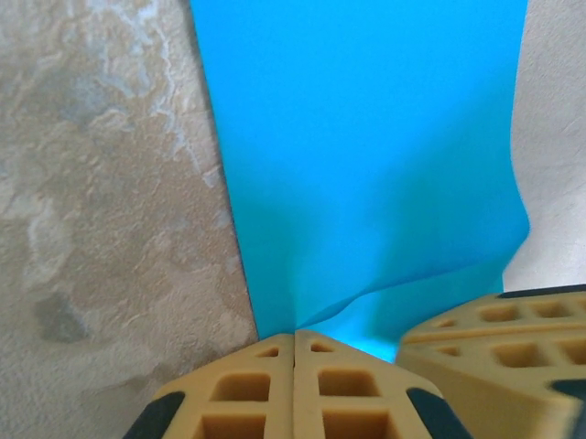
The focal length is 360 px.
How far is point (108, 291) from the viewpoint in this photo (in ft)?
0.22

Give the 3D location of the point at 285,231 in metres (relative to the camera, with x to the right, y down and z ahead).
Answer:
(-0.001, 0.003, 0.082)

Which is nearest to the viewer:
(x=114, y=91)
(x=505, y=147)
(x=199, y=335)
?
(x=114, y=91)

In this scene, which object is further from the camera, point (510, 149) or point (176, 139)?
point (510, 149)

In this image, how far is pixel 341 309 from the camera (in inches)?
3.92

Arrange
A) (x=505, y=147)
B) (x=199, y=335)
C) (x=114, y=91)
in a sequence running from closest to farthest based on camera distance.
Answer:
(x=114, y=91) < (x=199, y=335) < (x=505, y=147)

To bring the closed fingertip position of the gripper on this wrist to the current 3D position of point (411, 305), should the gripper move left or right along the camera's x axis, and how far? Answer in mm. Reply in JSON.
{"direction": "right", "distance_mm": 38}

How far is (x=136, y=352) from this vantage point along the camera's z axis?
0.240ft

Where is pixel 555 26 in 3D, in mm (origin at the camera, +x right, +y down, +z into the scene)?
(84, -60, 112)

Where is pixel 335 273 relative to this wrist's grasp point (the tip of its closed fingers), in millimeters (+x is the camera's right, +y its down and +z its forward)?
(11, -19, 0)

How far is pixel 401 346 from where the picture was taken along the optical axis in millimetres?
94

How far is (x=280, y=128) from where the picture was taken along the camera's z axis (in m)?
0.07

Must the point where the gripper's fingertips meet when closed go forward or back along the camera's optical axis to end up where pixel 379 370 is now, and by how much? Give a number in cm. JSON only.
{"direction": "back", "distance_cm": 2.4}

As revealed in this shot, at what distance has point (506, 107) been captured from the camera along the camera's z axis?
11.2cm

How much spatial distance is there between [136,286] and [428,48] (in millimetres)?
87

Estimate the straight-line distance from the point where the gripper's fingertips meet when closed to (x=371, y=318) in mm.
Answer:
27

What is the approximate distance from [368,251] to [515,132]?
0.224 feet

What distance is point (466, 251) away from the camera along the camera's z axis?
12.3cm

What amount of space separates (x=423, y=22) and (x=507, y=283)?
0.11 m

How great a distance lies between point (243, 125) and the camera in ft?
0.23

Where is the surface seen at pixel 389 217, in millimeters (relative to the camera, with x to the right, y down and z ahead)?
(28, 0, 98)

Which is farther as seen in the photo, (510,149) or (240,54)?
(510,149)

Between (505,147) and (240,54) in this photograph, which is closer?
(240,54)

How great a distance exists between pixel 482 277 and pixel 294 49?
104mm

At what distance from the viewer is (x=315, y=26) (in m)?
0.07

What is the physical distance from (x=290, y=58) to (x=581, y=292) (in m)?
0.10

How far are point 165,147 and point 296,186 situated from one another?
2.9 cm
